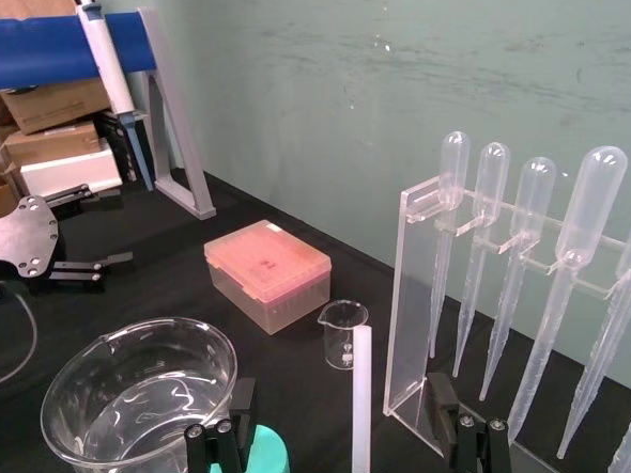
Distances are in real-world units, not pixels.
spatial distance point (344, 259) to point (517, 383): 23.5 centimeters
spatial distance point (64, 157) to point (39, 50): 122.5 centimeters
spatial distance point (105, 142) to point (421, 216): 169.6 centimeters
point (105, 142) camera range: 163.9 centimeters
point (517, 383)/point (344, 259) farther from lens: Point (344, 259)
